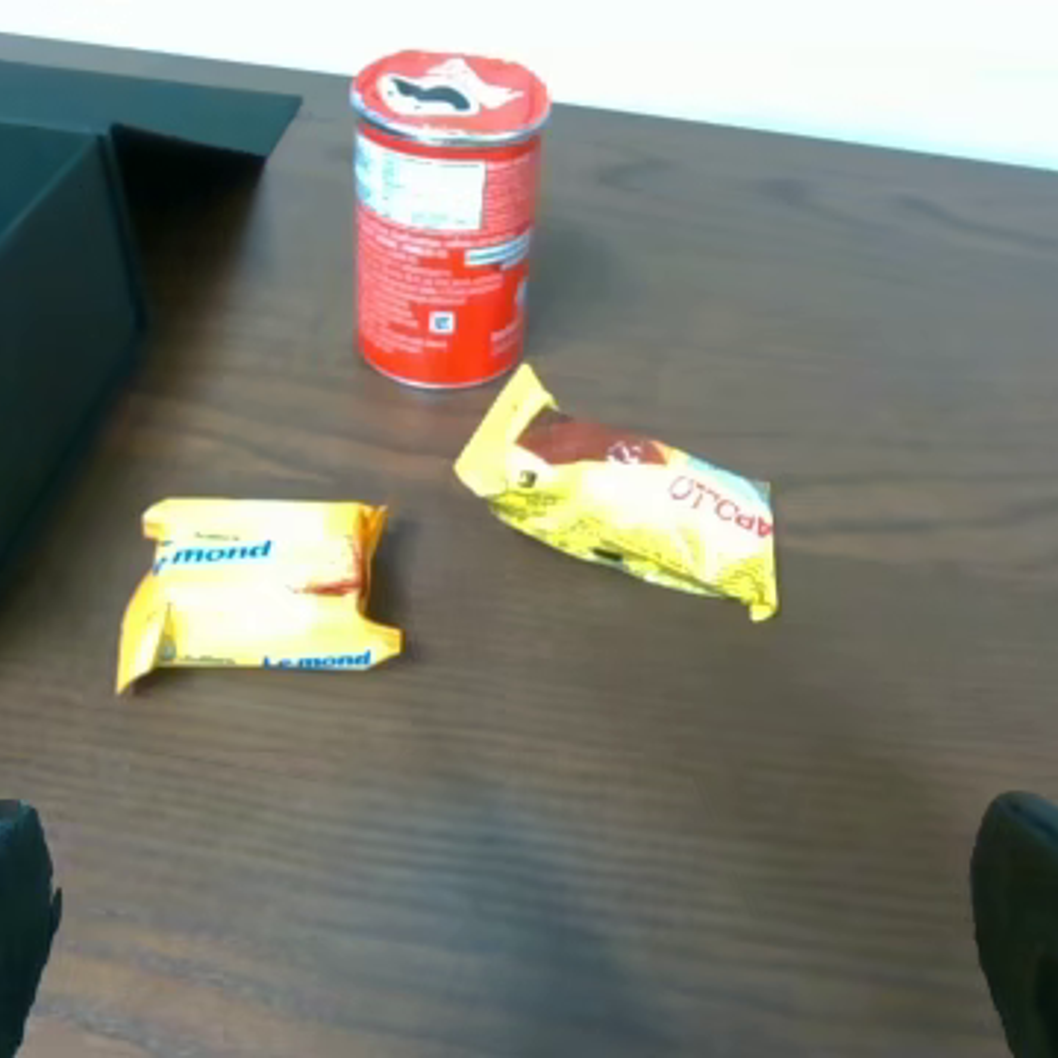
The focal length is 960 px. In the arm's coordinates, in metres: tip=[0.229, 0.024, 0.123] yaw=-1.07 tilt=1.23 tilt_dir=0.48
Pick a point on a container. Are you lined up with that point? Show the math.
Container: pixel (451, 107)
Spot straight below the gripper: below the image
Offset right in the image ~ -0.017 m
Offset up in the image ~ 0.274 m
Image right, in the arm's axes = (cos(yaw), sin(yaw)) = (cos(-1.07), sin(-1.07)) = (0.480, -0.877)
Image up, in the arm's axes = (-sin(yaw), cos(yaw)) = (0.877, 0.480)
Move = offset right * image right + offset up * image up = -0.017 * (0.480, -0.877) + 0.274 * (0.877, 0.480) = (0.232, 0.146) m
Target = tip + move = (0.229, 0.024) + (0.232, 0.146) = (0.461, 0.170) m
Length of the move = sqrt(0.232**2 + 0.146**2) = 0.274 m
Lined up (within 0.02 m)? 0.274 >= 0.02, so no
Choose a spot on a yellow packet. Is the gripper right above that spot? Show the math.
Yellow packet: pixel (254, 589)
Spot straight below the gripper: below the image
Offset right in the image ~ -0.061 m
Offset up in the image ~ 0.132 m
Image right, in the arm's axes = (cos(yaw), sin(yaw)) = (cos(-1.07), sin(-1.07)) = (0.480, -0.877)
Image up, in the arm's axes = (-sin(yaw), cos(yaw)) = (0.877, 0.480)
Move = offset right * image right + offset up * image up = -0.061 * (0.480, -0.877) + 0.132 * (0.877, 0.480) = (0.086, 0.117) m
Target = tip + move = (0.229, 0.024) + (0.086, 0.117) = (0.315, 0.141) m
Length of the move = sqrt(0.086**2 + 0.117**2) = 0.145 m
Lined up (within 0.02 m)? 0.145 >= 0.02, so no
